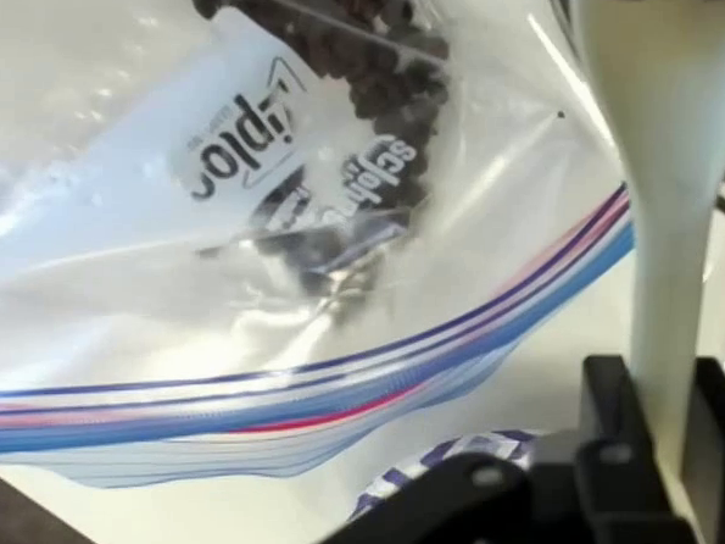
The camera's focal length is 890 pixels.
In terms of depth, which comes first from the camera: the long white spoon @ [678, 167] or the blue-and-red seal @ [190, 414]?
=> The long white spoon
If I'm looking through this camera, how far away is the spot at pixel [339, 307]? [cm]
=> 32.2 centimeters
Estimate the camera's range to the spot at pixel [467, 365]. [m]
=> 0.250 meters
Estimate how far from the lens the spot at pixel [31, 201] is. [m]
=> 0.226 meters
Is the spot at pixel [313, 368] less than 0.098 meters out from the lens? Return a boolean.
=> False
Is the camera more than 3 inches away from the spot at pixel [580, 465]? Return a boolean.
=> True
